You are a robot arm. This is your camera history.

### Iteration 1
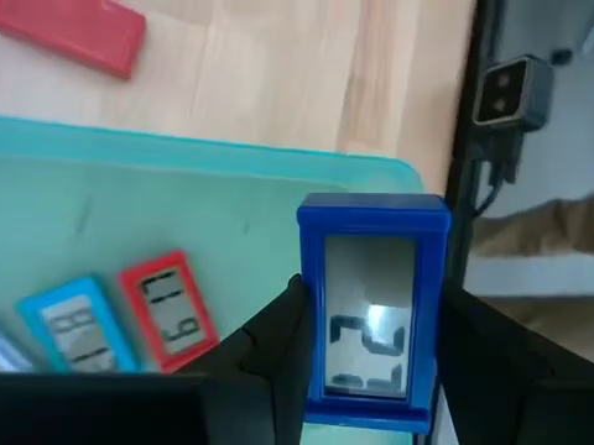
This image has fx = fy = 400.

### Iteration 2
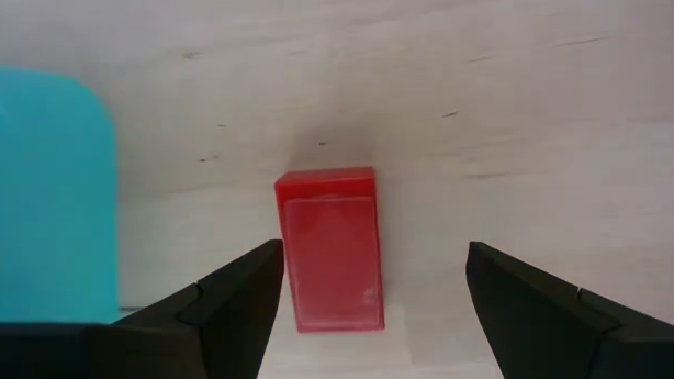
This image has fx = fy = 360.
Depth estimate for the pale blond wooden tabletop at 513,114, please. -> Around 12.6cm.
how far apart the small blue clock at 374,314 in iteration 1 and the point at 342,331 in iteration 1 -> It comes to 0.9cm.
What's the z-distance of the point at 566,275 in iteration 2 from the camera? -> 14.2cm, roughly.
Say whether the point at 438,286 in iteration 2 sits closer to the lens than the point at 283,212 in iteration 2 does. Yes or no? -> No.
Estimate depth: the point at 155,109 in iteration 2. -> The point at 155,109 in iteration 2 sits about 13.8cm away.
